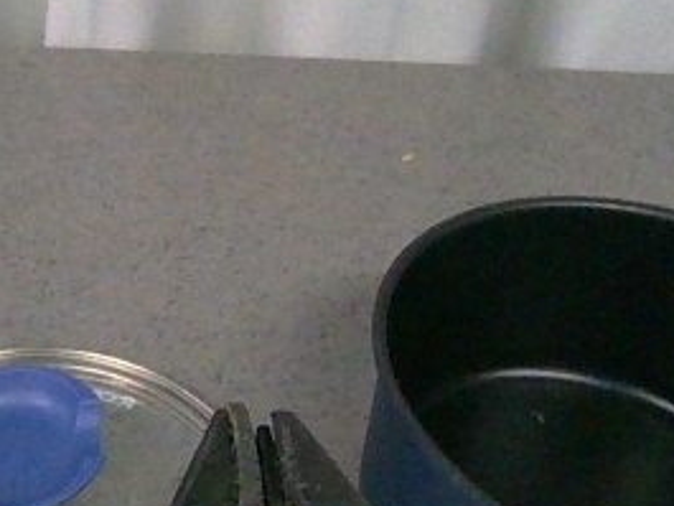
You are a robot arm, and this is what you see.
### The pot at pixel (670, 481) — depth?
I'd estimate 396 millimetres.

### is the spot at (130, 166) behind the spot at (619, 436) depth-wise
yes

### For this image, determine the depth of the spot at (392, 471).
311 millimetres from the camera.

### Let me know the depth of the spot at (209, 11).
Estimated at 655 millimetres.

### the spot at (456, 11) further than 1400 millimetres from cam
no

### Can you tell how far the spot at (197, 245) is from the camera?
The camera is 482 millimetres from the spot at (197, 245).

